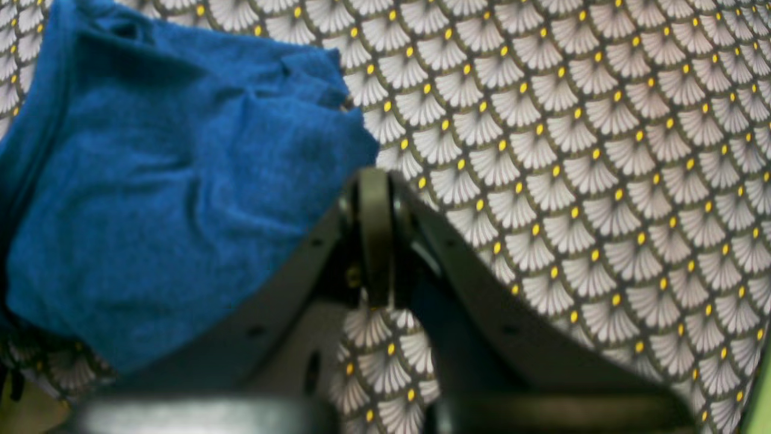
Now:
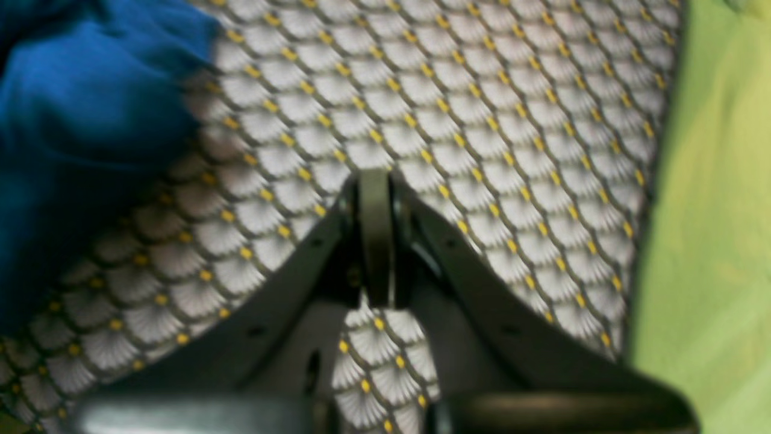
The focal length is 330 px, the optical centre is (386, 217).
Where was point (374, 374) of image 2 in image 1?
hidden
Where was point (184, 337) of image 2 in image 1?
hidden
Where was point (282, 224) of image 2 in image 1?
hidden
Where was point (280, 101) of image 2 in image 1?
[401, 101]
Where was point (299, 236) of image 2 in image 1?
hidden
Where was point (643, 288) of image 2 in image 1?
out of view
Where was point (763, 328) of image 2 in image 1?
out of view
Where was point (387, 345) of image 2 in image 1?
hidden
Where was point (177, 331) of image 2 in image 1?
hidden
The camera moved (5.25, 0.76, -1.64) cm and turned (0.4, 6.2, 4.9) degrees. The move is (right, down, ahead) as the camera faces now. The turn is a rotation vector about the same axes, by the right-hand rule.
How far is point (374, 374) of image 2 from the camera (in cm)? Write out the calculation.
In image 1: hidden, so can't triangulate
Depth ≈ 21.5 cm
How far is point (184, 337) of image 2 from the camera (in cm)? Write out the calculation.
In image 1: hidden, so can't triangulate
Depth ≈ 20.1 cm
